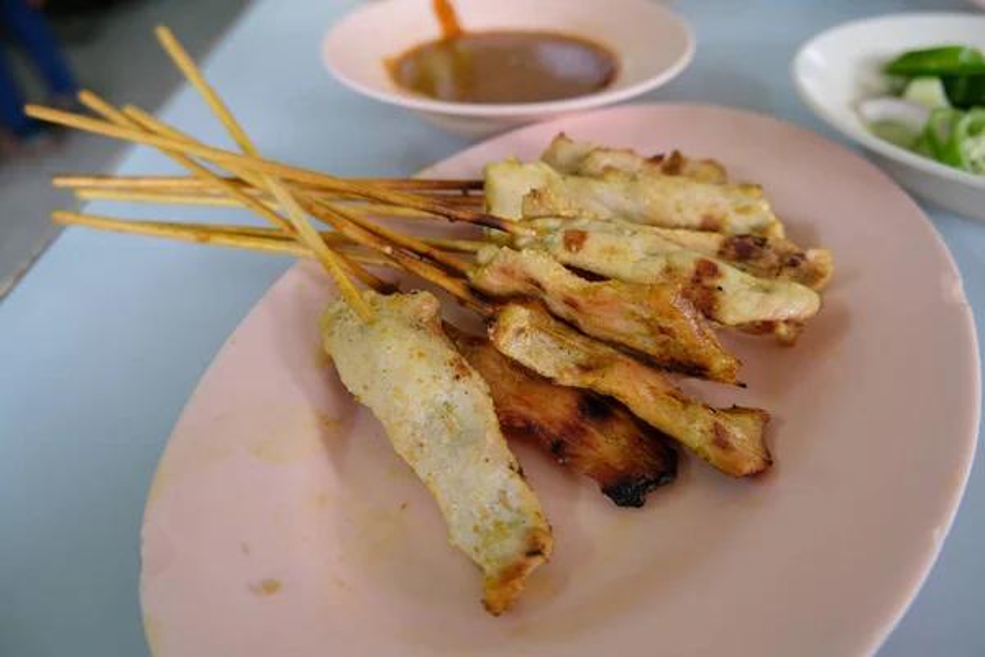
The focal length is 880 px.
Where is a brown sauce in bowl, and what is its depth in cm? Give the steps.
Location: (504, 68)
Opposite edges: (389, 69), (618, 66)
Size in the image = sqrt((618 - 389)^2 + (69 - 66)^2) = 229 px
Real size ≈ 8.8 cm
Depth = focal length * real size / size in the image = 880 * 8.8 / 229 = 33.8 cm
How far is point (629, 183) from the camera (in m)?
0.26
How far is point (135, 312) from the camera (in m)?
0.28
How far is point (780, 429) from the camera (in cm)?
21.8
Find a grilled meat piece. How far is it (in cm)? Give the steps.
Location: (444, 432)
Opposite edges: (365, 294), (529, 574)
Size in the image = sqrt((529 - 365)^2 + (574 - 294)^2) = 324 px
Real size ≈ 7.9 cm
Depth = focal length * real size / size in the image = 880 * 7.9 / 324 = 21.5 cm
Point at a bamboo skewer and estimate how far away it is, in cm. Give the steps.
Location: (281, 169)
Opposite edges: (25, 110), (532, 234)
Size in the image = sqrt((532 - 25)^2 + (234 - 110)^2) = 522 px
Real size ≈ 14.3 cm
Depth = focal length * real size / size in the image = 880 * 14.3 / 522 = 24.1 cm
